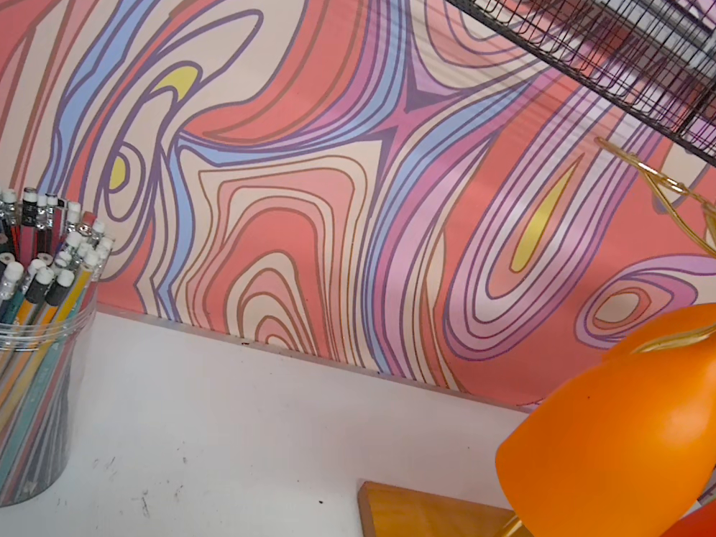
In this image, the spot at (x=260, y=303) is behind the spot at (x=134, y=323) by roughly 7.7 cm.
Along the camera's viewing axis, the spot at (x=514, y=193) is 59.8 cm out.
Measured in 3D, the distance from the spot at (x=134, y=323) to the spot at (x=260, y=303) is 14.5 cm.
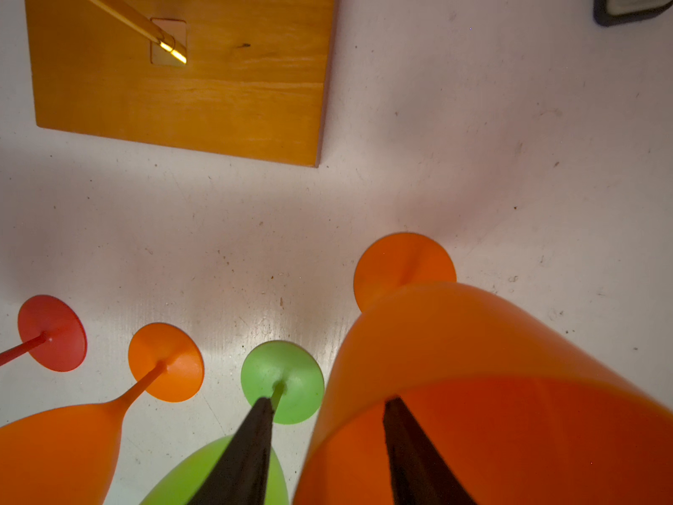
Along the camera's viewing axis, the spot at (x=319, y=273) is 22.1 cm out.
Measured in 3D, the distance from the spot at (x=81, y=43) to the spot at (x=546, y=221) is 33.5 cm.
